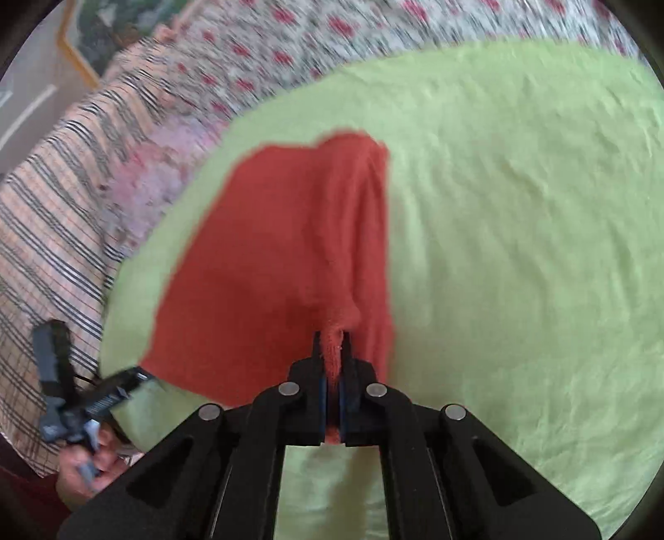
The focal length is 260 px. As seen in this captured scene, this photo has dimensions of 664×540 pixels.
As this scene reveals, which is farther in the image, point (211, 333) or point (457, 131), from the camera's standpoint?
point (457, 131)

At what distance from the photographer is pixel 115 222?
49.8cm

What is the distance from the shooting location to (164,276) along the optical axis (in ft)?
1.176

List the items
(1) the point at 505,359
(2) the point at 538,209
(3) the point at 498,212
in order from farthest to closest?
(3) the point at 498,212
(2) the point at 538,209
(1) the point at 505,359

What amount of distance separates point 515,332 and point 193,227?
456 millimetres

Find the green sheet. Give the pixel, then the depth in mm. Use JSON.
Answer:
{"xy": [518, 250], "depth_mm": 125}

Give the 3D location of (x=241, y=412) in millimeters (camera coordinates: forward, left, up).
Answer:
(72, 29, -45)

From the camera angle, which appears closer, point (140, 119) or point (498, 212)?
point (498, 212)

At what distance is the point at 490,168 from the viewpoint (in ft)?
0.575

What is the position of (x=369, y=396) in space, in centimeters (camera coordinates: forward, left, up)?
(7.5, -1.3, -3.9)

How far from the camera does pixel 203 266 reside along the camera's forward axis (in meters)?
0.221

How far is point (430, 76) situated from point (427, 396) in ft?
1.324

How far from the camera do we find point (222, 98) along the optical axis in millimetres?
507

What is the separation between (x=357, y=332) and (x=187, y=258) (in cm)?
20.3

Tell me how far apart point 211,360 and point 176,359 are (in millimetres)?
45

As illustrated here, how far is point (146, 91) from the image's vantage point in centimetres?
44.1

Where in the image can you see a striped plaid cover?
[46,232]

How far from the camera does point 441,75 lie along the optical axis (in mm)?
263

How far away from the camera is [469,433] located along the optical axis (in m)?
0.055
